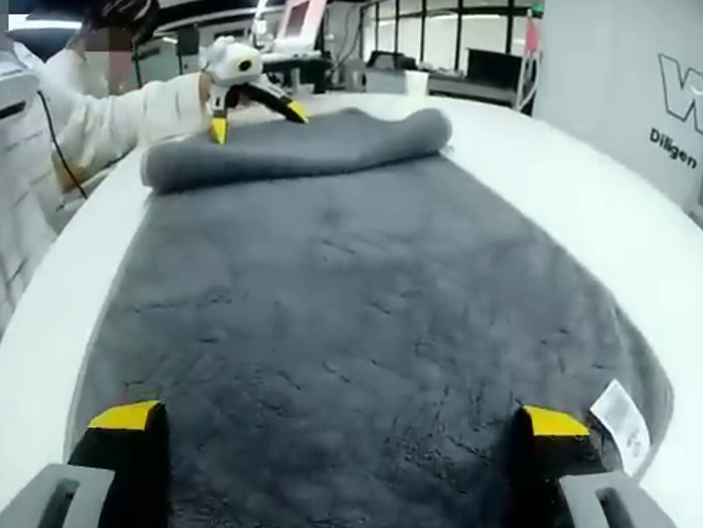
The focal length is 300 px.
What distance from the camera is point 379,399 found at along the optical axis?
117mm

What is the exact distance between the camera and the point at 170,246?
19.5cm

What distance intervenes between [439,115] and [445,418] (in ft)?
1.07

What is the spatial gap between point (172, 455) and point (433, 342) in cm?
12.8

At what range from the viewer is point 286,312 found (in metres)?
0.15

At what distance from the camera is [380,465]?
0.309 ft

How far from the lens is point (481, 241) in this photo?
209 mm

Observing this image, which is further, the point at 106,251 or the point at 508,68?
the point at 508,68

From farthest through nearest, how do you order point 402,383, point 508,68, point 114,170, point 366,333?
point 508,68 → point 114,170 → point 366,333 → point 402,383

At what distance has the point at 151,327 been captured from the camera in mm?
137

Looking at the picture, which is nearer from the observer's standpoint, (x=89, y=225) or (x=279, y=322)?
(x=279, y=322)

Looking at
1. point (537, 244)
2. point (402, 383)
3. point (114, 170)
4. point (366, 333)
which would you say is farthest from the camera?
point (114, 170)

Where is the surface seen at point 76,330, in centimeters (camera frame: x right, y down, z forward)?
(-17.1, 4.1, 12.8)

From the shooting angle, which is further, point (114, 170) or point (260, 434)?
point (114, 170)

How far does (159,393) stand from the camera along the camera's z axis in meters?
0.11

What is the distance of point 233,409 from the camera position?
108 mm

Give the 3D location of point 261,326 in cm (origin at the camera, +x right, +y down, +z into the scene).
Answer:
(-4.4, 3.1, 14.4)

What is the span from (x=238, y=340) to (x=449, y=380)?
10.1 cm

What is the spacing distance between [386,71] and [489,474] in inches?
123.26

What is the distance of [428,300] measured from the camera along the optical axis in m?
0.16

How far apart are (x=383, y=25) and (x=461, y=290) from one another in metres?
6.77

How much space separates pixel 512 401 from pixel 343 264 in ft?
0.40

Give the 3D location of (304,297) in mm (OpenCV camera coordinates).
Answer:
(-25, 18, 161)
